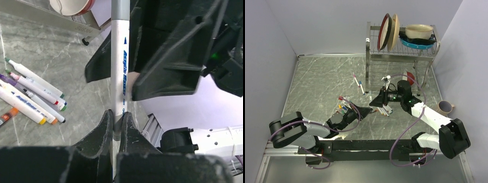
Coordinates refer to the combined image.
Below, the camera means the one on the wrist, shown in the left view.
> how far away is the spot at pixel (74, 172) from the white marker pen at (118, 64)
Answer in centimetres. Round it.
About 9 centimetres apart.
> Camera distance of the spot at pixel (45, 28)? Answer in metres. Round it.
Somewhere near 0.42 metres.
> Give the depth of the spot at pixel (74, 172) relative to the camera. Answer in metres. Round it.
It's roughly 0.04 metres from the lens.
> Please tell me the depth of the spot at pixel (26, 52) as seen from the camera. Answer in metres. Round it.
It's 0.33 metres away.
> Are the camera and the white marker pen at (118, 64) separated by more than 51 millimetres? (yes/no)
Yes
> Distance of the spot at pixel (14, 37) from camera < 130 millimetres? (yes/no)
No
